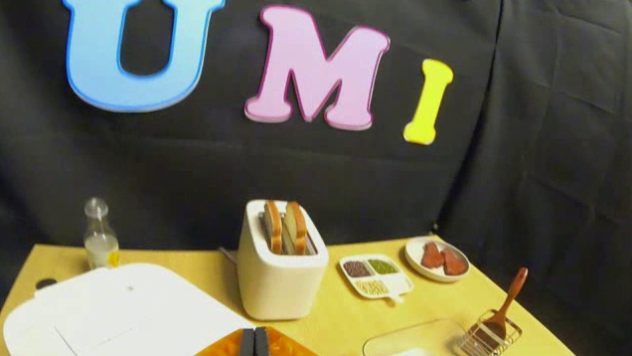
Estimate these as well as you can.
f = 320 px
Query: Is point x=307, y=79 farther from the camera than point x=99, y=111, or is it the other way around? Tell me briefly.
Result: It would be point x=307, y=79.
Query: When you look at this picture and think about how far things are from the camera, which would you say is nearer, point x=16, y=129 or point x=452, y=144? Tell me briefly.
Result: Should be point x=16, y=129.
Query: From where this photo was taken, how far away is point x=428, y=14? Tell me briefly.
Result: The camera is 31.2 inches from point x=428, y=14.
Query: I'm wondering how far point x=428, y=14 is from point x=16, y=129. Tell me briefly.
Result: Roughly 43.6 inches in a straight line.
